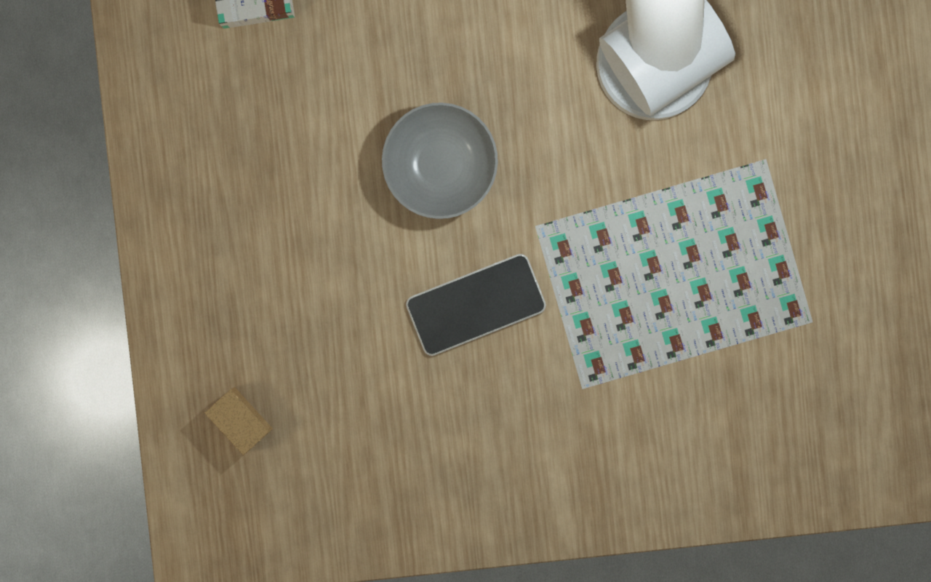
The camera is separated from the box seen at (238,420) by one hundred eighty-two centimetres.
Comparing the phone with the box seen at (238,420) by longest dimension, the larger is the phone.
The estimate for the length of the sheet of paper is thirty centimetres.
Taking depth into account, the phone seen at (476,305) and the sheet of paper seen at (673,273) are twenty-five centimetres apart.
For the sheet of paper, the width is twenty-one centimetres.
